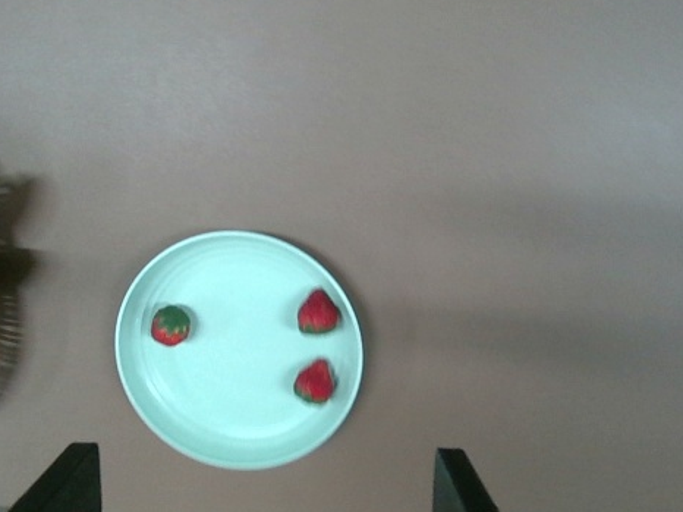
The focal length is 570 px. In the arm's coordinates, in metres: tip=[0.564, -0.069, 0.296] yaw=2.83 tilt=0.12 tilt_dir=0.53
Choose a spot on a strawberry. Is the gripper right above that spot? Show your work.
Strawberry: pixel (317, 317)
Spot straight below the gripper: (319, 282)
Offset right in the picture: about -0.001 m
Offset up in the picture: about -0.024 m
Picture right, in the arm's axes = (cos(yaw), sin(yaw)) = (cos(2.83), sin(2.83)) = (-0.952, 0.307)
Picture up, in the arm's axes = (-sin(yaw), cos(yaw)) = (-0.307, -0.952)
Move = offset right * picture right + offset up * picture up = -0.001 * (-0.952, 0.307) + (-0.024) * (-0.307, -0.952) = (0.008, 0.023) m
Goal = tip + move = (0.564, -0.069) + (0.008, 0.023) = (0.572, -0.046) m
Distance to move = sqrt(0.008^2 + 0.023^2) = 0.024 m
Lined up (within 0.02 m)? 0.024 >= 0.02, so no
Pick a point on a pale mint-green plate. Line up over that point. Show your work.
Pale mint-green plate: pixel (216, 395)
Spot straight below the gripper: (319, 282)
Offset right in the picture: about -0.089 m
Offset up in the picture: about -0.099 m
Picture right, in the arm's axes = (cos(yaw), sin(yaw)) = (cos(2.83), sin(2.83)) = (-0.952, 0.307)
Picture up, in the arm's axes = (-sin(yaw), cos(yaw)) = (-0.307, -0.952)
Move = offset right * picture right + offset up * picture up = -0.089 * (-0.952, 0.307) + (-0.099) * (-0.307, -0.952) = (0.115, 0.067) m
Goal = tip + move = (0.564, -0.069) + (0.115, 0.067) = (0.679, -0.002) m
Distance to move = sqrt(0.115^2 + 0.067^2) = 0.133 m
Lined up before the move (within 0.02 m)? 0.133 >= 0.02, so no
